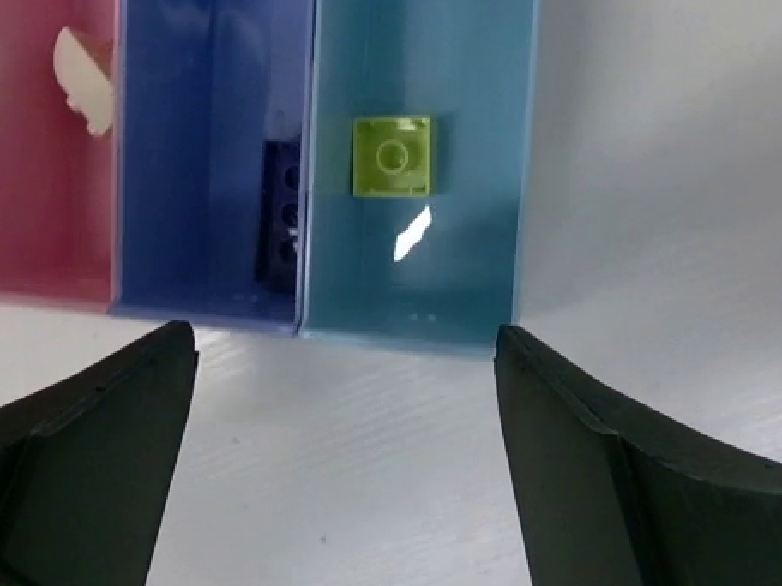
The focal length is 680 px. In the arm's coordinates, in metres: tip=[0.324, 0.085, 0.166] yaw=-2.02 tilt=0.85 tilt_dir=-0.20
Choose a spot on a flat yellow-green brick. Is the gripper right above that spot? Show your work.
Flat yellow-green brick: pixel (393, 156)
Spot straight below the gripper: (450, 281)
Offset right in the picture ≈ -0.019 m
Offset up in the picture ≈ 0.052 m
Picture right, in the arm's axes = (cos(yaw), sin(yaw)) = (cos(-2.02), sin(-2.02)) = (-0.434, -0.901)
Picture up, in the arm's axes = (-sin(yaw), cos(yaw)) = (0.901, -0.434)
Move = offset right × picture right + offset up × picture up = -0.019 × (-0.434, -0.901) + 0.052 × (0.901, -0.434) = (0.055, -0.005) m
Target = tip + move = (0.324, 0.085) + (0.055, -0.005) = (0.379, 0.080) m
Length of the move = √(0.055² + (-0.005)²) = 0.055 m
Lined up (within 0.02 m)? 0.055 ≥ 0.02, so no
